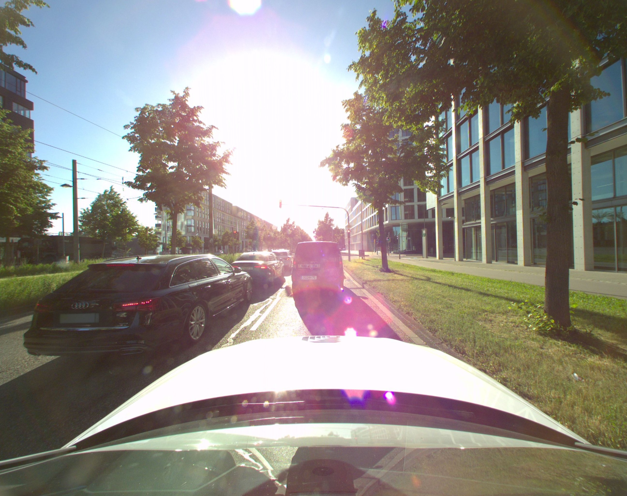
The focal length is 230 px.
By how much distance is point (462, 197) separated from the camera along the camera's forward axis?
2446 cm

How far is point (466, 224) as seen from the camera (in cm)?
2613

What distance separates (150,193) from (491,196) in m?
25.4

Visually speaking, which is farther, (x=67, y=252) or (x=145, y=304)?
(x=67, y=252)

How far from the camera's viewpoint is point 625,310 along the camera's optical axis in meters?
5.15

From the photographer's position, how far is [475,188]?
72.2ft

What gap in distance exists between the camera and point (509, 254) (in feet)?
104

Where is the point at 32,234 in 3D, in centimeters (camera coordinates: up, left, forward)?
(132, 3140, 2584)

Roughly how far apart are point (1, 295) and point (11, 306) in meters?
0.38

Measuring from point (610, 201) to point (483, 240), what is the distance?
318 inches

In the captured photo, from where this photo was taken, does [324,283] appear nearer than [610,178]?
Yes

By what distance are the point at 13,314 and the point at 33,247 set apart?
34.3 metres

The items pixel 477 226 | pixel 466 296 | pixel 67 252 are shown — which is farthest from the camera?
pixel 67 252

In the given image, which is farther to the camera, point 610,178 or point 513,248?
point 513,248

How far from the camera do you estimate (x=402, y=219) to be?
4854 centimetres

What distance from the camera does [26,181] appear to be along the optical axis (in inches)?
578

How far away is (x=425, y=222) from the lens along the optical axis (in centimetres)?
4926

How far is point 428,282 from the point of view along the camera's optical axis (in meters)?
9.19

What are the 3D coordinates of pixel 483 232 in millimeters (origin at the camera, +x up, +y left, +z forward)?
(1249, -14644, 20776)

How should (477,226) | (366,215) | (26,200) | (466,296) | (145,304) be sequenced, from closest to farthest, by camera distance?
(145,304) → (466,296) → (26,200) → (477,226) → (366,215)

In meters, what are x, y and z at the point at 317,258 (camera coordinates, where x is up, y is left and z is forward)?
(-0.36, 0.03, 7.61)

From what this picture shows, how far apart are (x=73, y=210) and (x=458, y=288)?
89.3 ft

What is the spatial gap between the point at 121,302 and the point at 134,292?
0.59 feet
